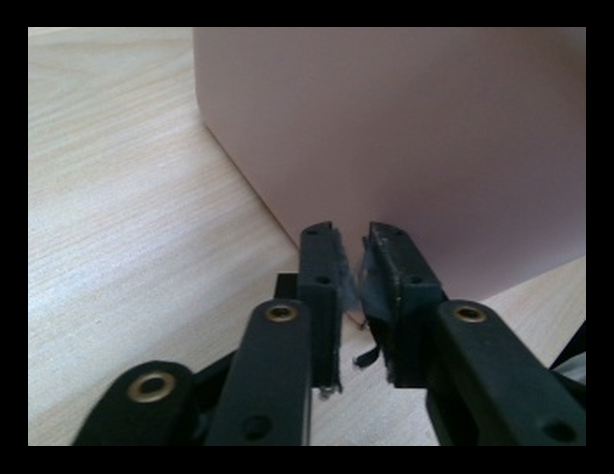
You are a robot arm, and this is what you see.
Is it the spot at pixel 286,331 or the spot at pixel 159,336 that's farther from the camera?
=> spot at pixel 159,336
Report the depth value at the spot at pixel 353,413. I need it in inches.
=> 5.5
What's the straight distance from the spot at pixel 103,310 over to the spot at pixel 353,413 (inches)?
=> 3.8
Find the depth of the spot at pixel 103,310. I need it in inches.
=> 5.3
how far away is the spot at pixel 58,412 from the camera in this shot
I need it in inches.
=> 4.7
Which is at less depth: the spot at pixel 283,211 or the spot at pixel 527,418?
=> spot at pixel 527,418
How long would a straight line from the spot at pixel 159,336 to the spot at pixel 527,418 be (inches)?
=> 4.7
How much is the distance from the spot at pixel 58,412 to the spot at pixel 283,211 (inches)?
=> 4.0
